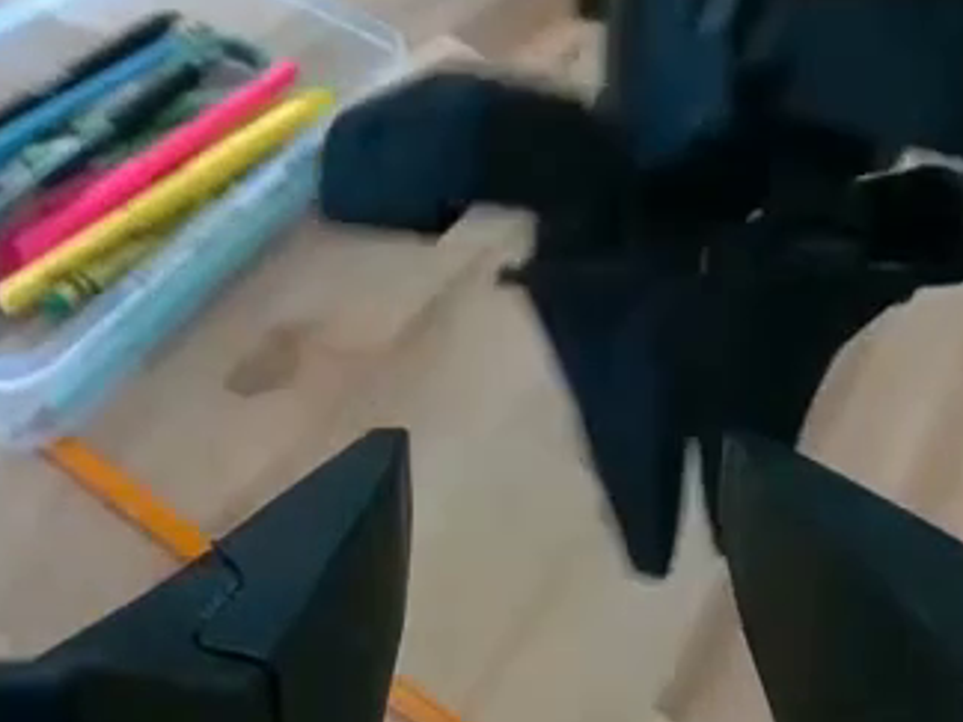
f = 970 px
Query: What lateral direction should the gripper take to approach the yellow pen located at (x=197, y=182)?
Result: left
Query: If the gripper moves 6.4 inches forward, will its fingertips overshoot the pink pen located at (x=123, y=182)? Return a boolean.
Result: False
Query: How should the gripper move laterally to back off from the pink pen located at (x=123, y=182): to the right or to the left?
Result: right
